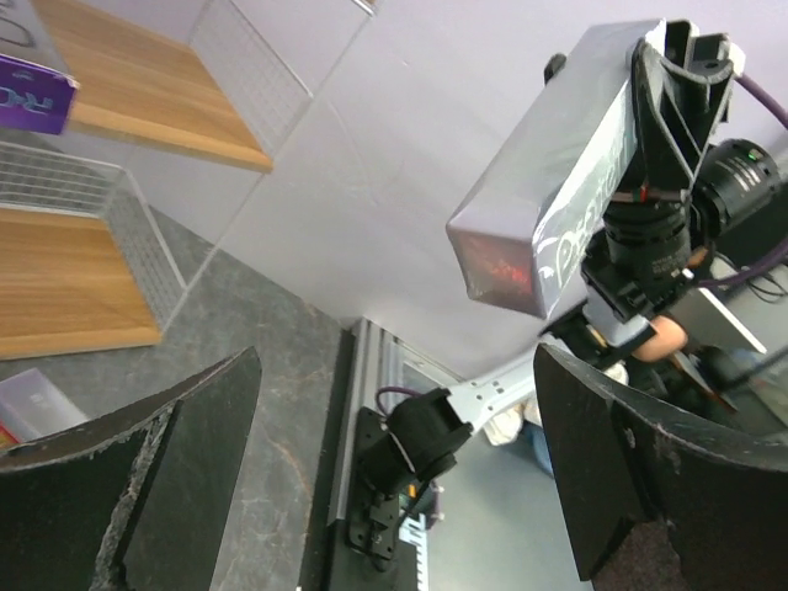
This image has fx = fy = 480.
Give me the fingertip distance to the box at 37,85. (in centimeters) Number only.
24.7
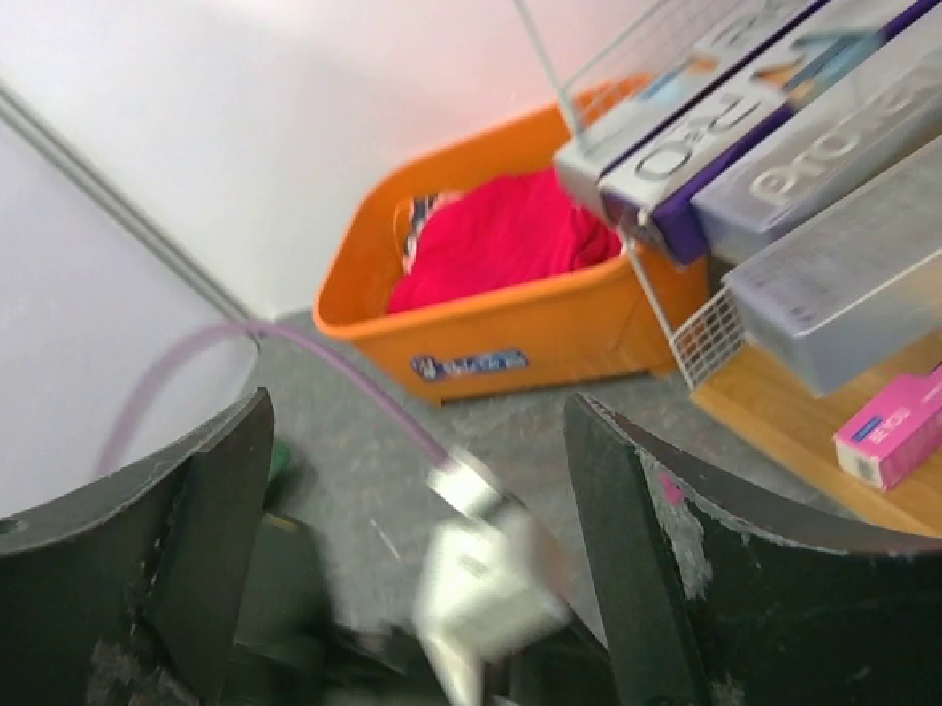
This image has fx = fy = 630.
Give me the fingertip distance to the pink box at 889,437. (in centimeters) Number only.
38.5
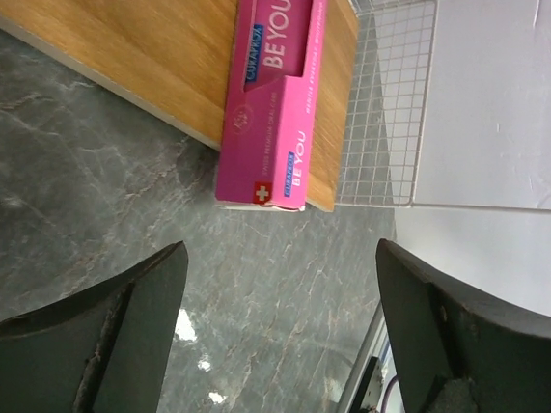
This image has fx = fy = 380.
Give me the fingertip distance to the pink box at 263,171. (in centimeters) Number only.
4.7
